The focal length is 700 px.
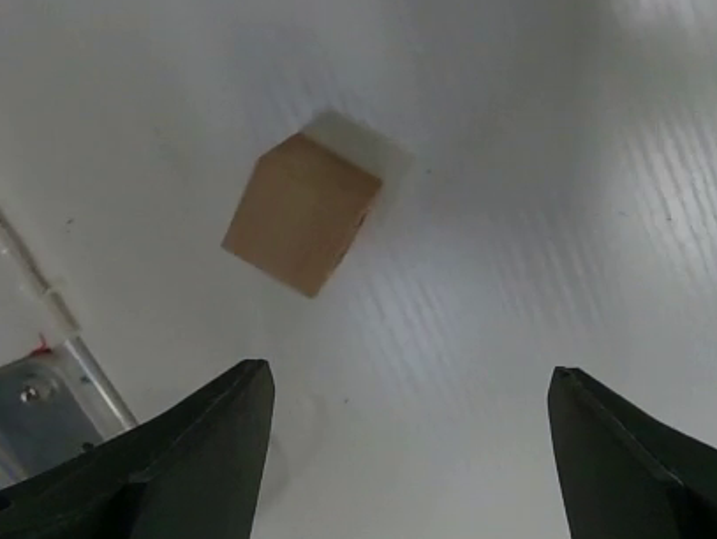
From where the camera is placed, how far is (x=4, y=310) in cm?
24.9

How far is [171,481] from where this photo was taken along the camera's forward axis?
9.4 cm

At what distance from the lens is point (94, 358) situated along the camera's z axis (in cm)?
25.7

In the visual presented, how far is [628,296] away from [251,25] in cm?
13.1

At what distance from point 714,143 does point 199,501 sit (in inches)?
5.95

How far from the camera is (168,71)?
0.674ft

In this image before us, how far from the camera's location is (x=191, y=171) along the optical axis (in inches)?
8.53

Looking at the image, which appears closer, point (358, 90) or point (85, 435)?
point (358, 90)

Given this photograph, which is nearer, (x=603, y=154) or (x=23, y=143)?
(x=603, y=154)

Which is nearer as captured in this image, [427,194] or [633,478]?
[633,478]

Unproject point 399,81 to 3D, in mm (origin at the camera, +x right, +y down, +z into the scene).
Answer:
(11, -51, 190)

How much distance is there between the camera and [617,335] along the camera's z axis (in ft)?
0.66

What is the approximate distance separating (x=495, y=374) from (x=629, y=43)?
105 mm

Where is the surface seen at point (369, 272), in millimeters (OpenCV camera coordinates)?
(4, 1, 215)

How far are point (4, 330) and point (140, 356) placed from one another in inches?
1.90

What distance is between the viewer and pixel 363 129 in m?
0.20

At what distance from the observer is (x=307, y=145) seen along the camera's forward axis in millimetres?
198

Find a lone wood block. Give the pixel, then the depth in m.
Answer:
[302, 215], 0.180 m
